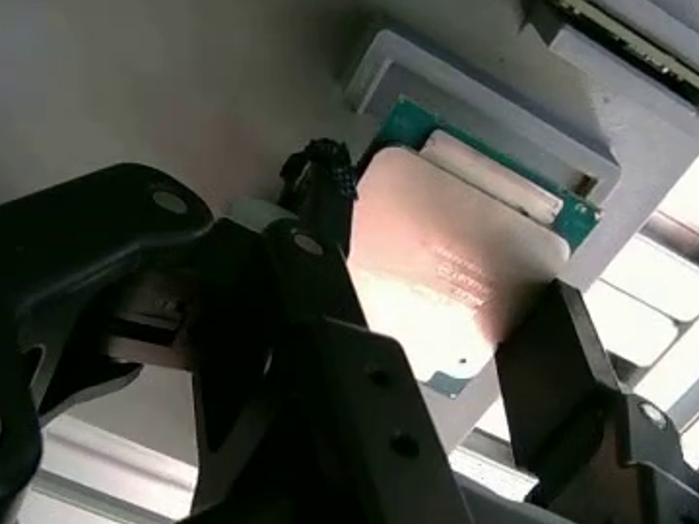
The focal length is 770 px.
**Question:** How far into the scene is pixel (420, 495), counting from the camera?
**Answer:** ~7.5 centimeters

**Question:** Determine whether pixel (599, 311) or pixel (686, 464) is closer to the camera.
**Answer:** pixel (686, 464)

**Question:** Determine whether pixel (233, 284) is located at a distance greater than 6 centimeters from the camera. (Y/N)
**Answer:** Y

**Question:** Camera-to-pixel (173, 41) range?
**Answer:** ~16.1 centimeters

